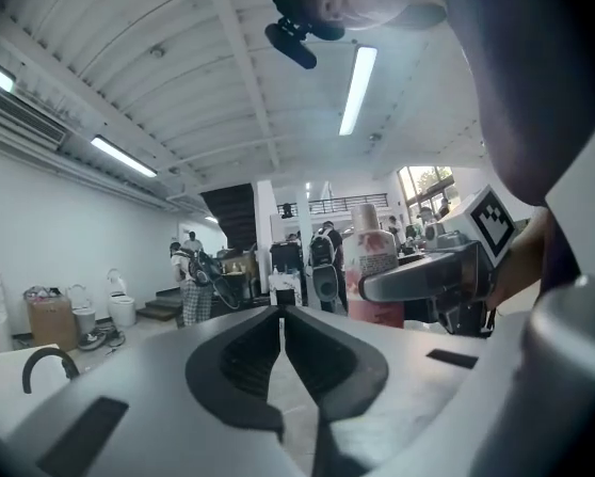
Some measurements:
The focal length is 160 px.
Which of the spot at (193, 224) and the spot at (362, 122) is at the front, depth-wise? The spot at (362, 122).
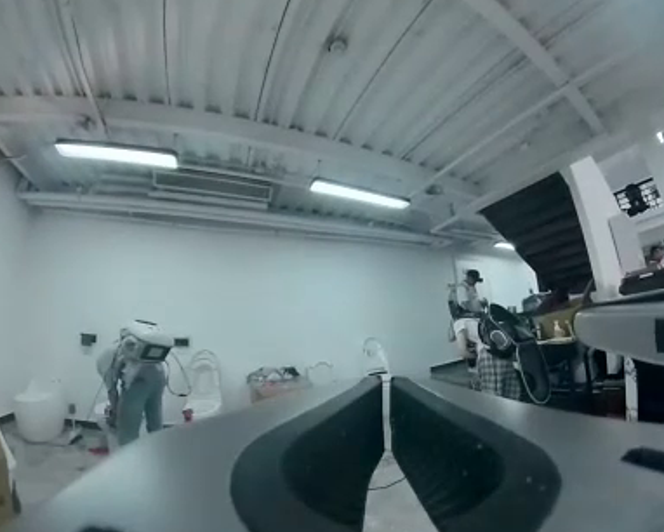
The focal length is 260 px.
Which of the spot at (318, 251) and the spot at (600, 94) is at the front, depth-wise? The spot at (600, 94).
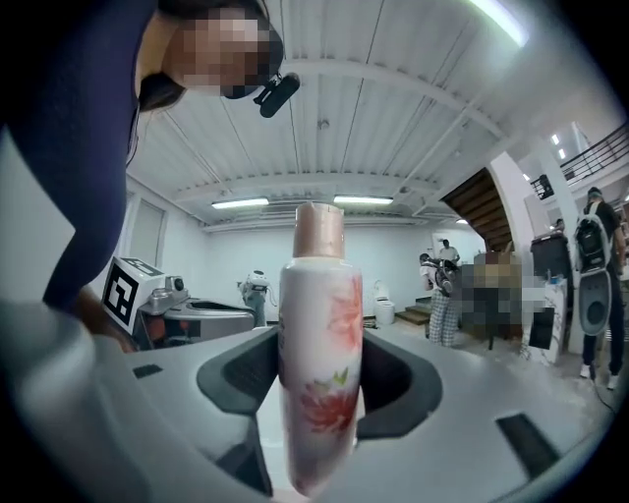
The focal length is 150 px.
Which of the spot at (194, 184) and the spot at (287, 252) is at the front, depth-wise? The spot at (194, 184).
